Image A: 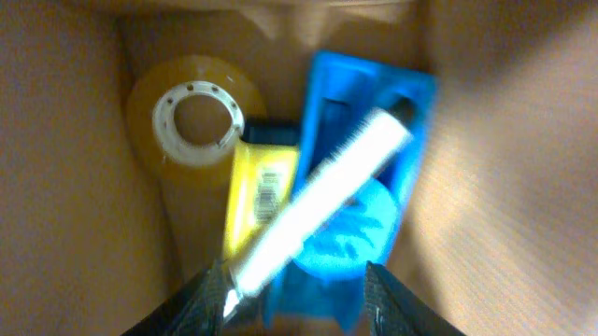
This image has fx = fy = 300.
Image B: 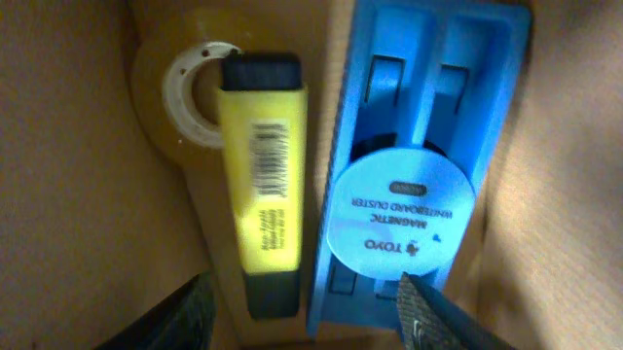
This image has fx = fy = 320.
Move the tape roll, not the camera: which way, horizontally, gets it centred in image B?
right
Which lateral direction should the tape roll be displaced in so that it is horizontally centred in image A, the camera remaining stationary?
right
